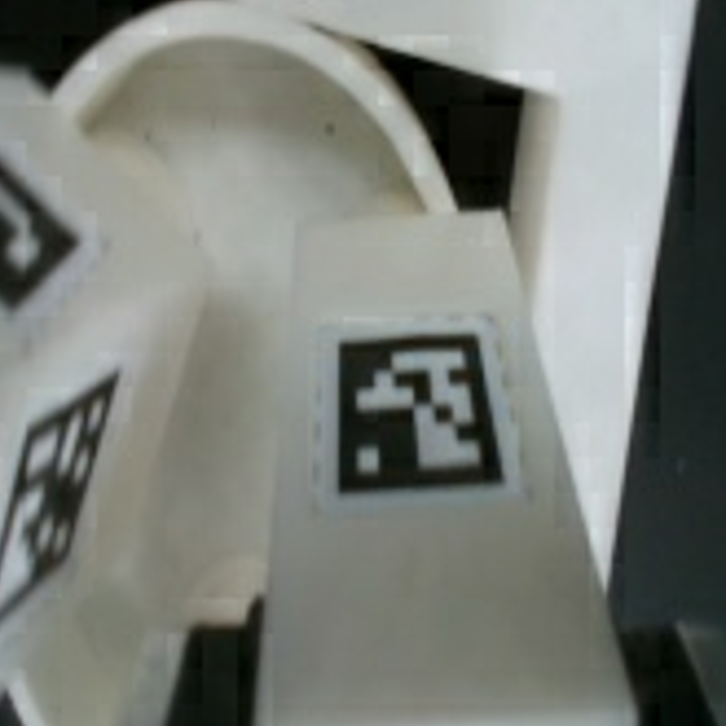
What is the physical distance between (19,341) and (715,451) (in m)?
0.14

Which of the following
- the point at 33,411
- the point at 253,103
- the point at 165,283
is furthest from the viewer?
the point at 253,103

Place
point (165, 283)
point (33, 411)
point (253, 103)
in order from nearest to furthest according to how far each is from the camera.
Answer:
point (33, 411) → point (165, 283) → point (253, 103)

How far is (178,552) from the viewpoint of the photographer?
0.16 m

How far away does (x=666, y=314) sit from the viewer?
0.15 metres

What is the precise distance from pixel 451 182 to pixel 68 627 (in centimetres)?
9.9

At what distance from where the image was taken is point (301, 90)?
0.446 ft

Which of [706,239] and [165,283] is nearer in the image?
[165,283]

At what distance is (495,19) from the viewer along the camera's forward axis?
114 mm

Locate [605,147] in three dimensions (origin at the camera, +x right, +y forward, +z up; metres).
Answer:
(0.042, 0.118, 0.021)

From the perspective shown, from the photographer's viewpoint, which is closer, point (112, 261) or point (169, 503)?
point (112, 261)

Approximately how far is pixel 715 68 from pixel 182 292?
0.11 meters

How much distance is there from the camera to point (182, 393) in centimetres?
15.0

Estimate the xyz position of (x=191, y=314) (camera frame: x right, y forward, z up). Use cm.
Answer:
(-3.0, 12.4, 0.5)

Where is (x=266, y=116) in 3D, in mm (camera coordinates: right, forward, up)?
(-19, 138, 28)

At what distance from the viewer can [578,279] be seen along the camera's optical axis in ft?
0.40

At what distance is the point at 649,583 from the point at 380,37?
4.02 inches

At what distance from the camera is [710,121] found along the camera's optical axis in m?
0.15

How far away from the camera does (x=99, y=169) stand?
11.6 cm

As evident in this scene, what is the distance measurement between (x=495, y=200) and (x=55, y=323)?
9.2 cm

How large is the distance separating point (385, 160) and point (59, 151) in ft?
0.19

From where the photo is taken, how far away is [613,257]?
12.1 centimetres

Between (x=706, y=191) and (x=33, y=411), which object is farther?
(x=706, y=191)
